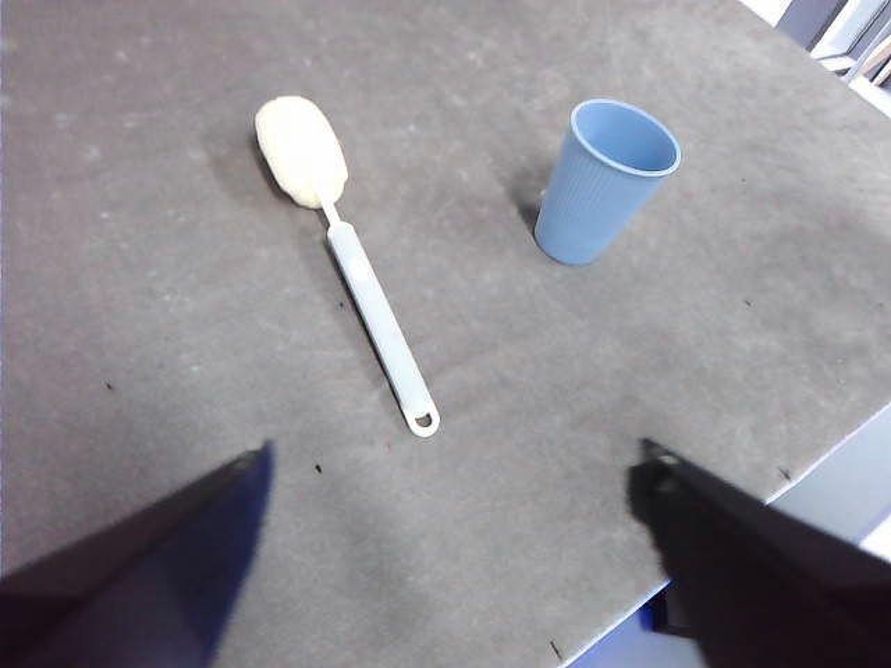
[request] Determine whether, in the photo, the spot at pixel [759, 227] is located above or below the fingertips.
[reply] above
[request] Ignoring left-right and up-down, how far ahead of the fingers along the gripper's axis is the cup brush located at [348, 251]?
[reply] approximately 0.305 metres
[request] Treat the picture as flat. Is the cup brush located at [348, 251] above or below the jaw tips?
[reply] above
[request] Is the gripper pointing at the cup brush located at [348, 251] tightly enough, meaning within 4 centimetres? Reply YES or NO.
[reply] NO
